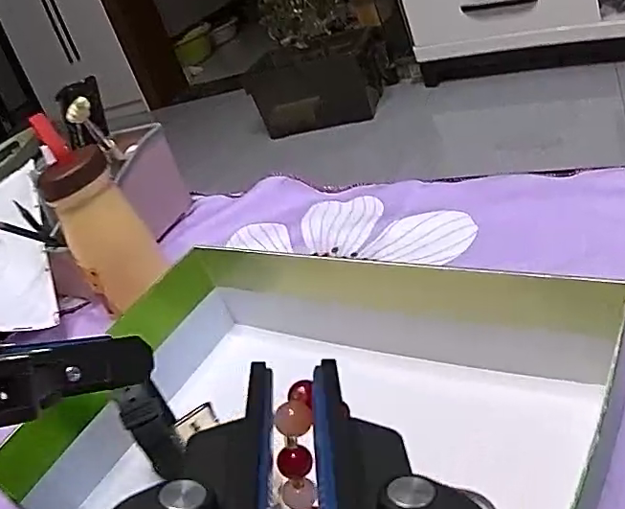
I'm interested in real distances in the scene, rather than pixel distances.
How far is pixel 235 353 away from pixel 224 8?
3495mm

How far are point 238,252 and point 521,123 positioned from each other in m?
1.305

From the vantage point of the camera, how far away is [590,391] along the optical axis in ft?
0.906

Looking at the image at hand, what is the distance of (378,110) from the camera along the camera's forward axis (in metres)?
1.839

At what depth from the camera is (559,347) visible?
0.276m

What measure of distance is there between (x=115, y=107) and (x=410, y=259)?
2.773m

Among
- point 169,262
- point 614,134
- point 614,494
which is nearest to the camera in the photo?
point 614,494

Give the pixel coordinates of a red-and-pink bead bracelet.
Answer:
(294, 451)

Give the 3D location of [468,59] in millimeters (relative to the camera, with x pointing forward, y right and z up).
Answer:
(1751, 498, 611)

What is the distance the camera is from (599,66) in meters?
1.581

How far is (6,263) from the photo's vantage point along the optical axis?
0.511 metres

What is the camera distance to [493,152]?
140.5cm

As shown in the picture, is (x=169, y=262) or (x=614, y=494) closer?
(x=614, y=494)

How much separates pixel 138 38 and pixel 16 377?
280.1 centimetres

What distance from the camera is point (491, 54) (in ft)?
5.592

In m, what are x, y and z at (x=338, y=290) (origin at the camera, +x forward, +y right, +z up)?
(0.339, 0.015, -0.021)

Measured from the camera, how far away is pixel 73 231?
44.6 centimetres
